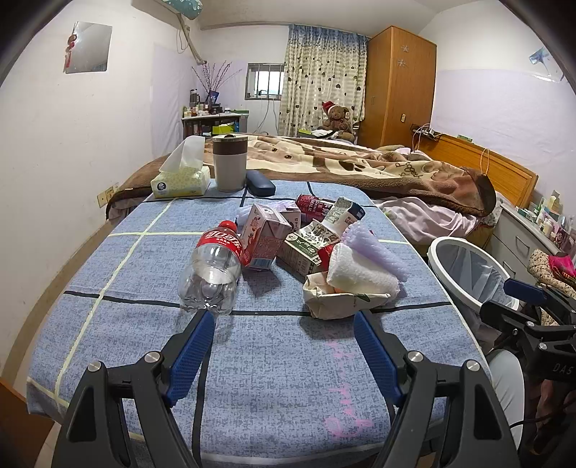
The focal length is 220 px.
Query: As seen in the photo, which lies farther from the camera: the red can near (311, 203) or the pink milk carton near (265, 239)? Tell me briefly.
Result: The red can, I'd say.
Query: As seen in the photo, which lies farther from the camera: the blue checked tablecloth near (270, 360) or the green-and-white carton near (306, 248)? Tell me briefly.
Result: The green-and-white carton, I'd say.
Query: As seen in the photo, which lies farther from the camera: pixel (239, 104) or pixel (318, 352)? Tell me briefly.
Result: Pixel (239, 104), I'd say.
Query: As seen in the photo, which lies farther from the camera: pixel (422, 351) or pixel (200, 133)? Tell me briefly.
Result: Pixel (200, 133), I'd say.
